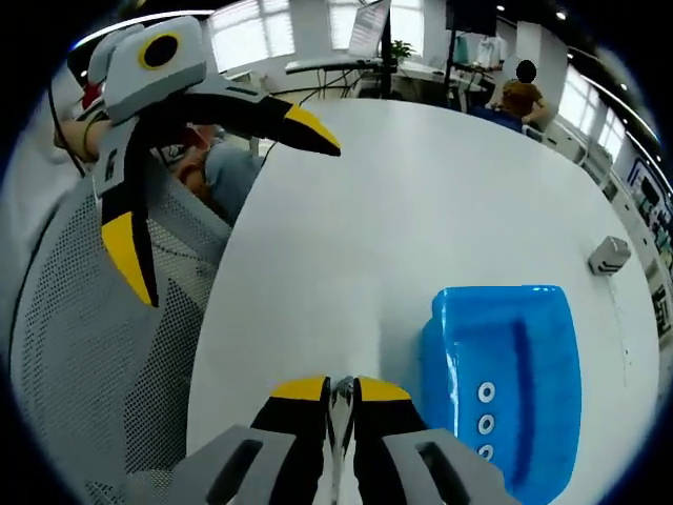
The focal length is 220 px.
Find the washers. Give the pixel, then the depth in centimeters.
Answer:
(484, 424), 10.5 centimeters

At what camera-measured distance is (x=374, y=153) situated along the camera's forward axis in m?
0.281

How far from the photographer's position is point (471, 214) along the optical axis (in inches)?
8.41

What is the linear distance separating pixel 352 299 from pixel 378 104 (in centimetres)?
50.2

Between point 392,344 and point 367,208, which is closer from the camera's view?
point 392,344

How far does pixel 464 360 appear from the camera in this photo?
0.133 m

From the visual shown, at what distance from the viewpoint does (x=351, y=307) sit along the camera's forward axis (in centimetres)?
16.3

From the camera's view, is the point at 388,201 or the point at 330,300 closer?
the point at 330,300

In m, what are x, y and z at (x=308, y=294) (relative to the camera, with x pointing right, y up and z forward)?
(-0.024, -0.019, 0.170)

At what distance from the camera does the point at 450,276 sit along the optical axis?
174 mm

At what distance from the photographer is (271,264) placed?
186 mm

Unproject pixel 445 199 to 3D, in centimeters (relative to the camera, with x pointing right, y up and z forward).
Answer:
(12.2, 8.0, 22.6)

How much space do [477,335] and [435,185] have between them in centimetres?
18.1

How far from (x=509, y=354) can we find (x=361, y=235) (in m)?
0.168

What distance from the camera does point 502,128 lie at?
41.1 cm

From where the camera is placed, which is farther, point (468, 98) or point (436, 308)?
point (468, 98)

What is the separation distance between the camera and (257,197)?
23.7 cm

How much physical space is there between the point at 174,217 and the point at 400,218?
0.216 m
